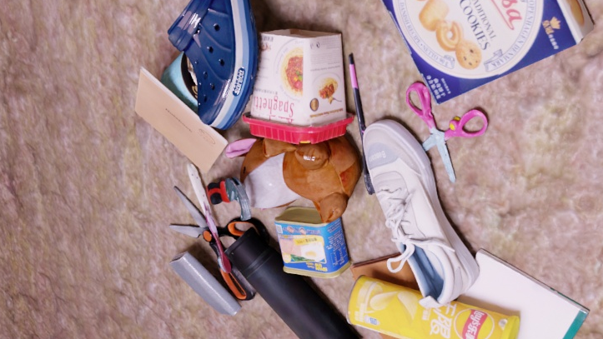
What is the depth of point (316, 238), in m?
1.066
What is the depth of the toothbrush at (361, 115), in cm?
96.9
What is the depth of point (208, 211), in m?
1.210
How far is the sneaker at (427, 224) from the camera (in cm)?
94.0
